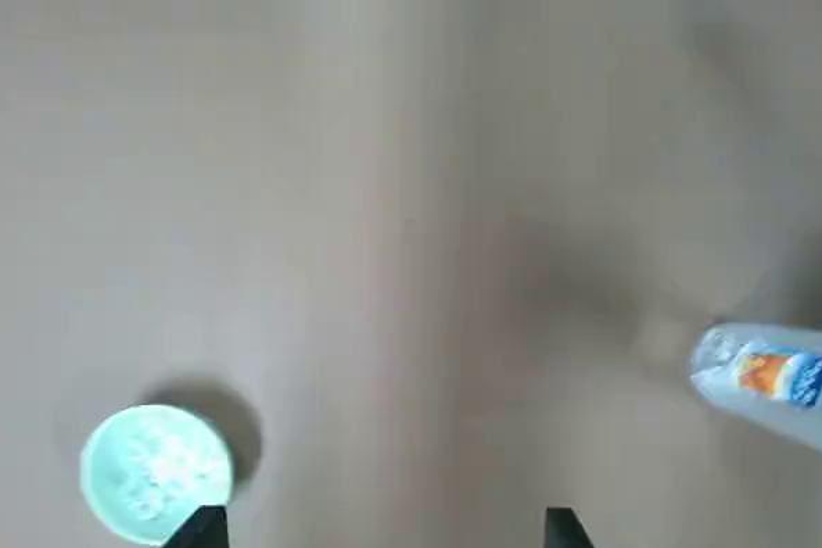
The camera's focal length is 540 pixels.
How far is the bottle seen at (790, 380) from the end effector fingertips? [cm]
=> around 39.8 centimeters
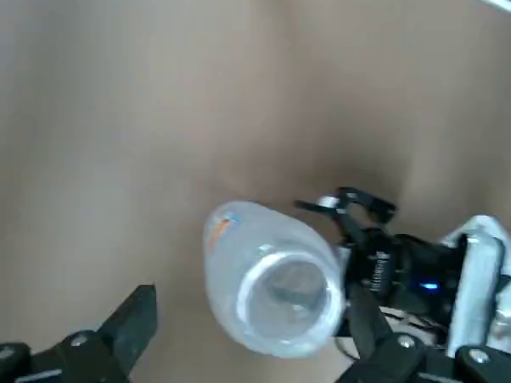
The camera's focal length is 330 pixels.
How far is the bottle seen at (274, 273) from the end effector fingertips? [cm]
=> around 3.2 centimeters
